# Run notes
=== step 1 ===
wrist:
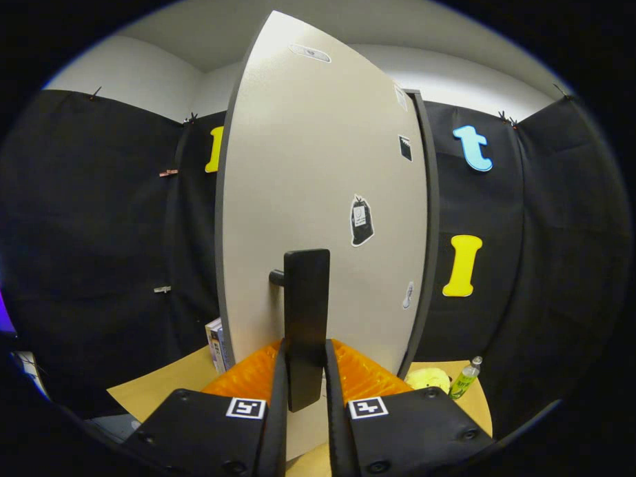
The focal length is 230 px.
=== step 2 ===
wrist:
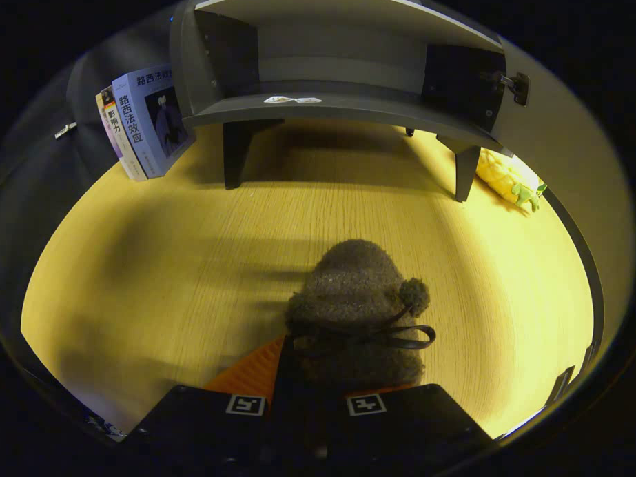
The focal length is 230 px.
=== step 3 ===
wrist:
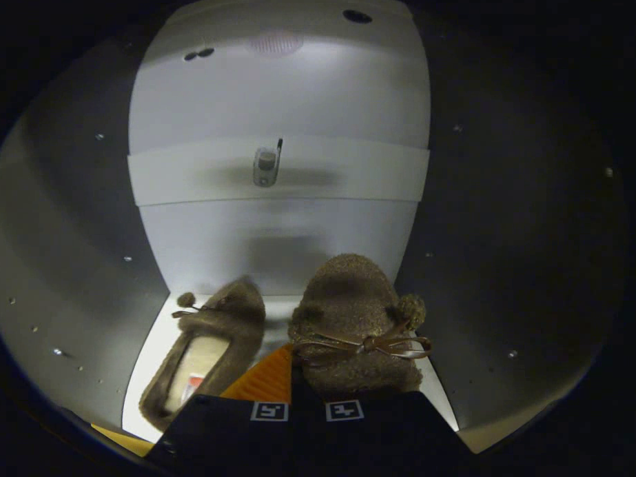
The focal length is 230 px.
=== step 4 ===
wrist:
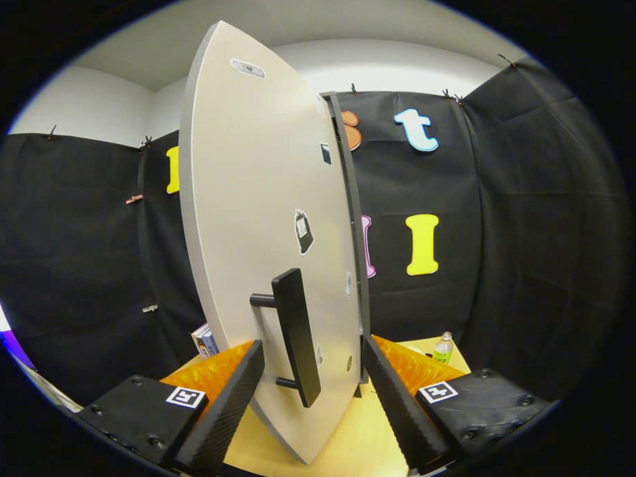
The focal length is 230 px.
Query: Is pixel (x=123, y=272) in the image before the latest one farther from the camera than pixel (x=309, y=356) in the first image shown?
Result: Yes
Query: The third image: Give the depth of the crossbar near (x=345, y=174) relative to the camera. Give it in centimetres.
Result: 20.3
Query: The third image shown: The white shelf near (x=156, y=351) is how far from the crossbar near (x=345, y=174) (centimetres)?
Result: 30.3
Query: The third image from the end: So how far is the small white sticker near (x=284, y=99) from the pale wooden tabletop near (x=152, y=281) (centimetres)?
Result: 25.2
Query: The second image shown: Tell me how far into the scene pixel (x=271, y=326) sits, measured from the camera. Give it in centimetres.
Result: 16.4
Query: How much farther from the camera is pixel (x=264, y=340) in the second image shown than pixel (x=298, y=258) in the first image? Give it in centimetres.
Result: 4.8
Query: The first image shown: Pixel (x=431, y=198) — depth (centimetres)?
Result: 33.2
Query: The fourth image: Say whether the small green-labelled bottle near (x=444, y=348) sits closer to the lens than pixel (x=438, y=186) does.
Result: Yes
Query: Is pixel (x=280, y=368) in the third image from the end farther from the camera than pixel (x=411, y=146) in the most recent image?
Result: No
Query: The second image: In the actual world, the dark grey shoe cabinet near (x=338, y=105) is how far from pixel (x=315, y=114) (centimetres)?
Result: 2.4
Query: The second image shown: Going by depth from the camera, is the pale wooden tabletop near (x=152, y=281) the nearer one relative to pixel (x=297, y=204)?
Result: Yes
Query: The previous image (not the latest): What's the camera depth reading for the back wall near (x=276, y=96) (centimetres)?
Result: 15.8
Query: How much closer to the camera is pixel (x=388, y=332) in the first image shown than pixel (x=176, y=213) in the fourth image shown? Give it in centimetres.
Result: 65.3
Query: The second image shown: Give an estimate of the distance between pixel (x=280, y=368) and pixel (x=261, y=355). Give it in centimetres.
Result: 1.9
